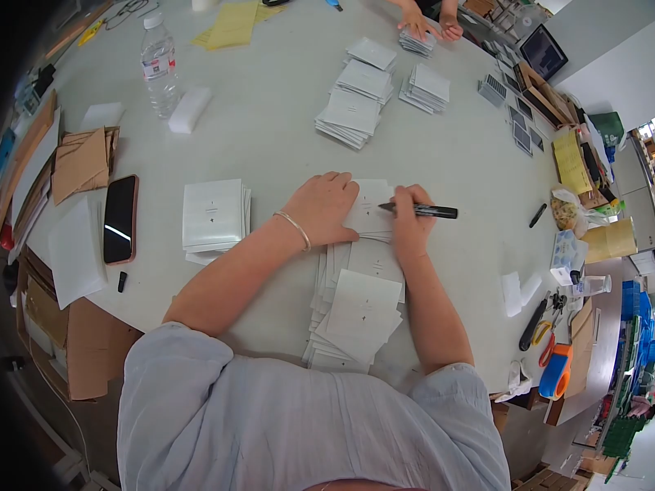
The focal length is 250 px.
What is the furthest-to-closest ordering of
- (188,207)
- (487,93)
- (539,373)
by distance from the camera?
1. (487,93)
2. (539,373)
3. (188,207)

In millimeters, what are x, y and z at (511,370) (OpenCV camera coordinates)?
(402, 288, 404)

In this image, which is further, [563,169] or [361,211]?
[563,169]

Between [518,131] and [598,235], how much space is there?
42.4cm

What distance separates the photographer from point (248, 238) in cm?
29.1

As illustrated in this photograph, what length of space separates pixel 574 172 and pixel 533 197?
0.25 m

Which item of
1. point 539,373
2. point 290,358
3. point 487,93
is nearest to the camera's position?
point 290,358

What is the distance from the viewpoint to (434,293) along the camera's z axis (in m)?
0.34

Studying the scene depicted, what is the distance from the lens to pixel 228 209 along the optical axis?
33.1 centimetres

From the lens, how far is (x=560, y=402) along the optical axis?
1.436ft

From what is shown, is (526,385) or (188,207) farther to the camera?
(526,385)

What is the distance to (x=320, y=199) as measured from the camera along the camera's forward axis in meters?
0.30

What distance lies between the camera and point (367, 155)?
1.419ft

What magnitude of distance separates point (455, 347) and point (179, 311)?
390mm

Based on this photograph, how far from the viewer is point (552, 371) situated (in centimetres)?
39.4

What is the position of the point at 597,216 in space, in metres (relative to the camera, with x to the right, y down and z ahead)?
(0.802, -0.094, 0.419)

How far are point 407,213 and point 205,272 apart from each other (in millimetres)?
268

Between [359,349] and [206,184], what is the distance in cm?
31.9

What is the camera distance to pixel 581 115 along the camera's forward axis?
0.58 m

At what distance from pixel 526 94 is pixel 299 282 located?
1033 mm

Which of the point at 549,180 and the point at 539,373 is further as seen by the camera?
the point at 549,180

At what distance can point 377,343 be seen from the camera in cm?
33.5

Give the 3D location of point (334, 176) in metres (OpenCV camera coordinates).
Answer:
(0.008, -0.098, 0.352)
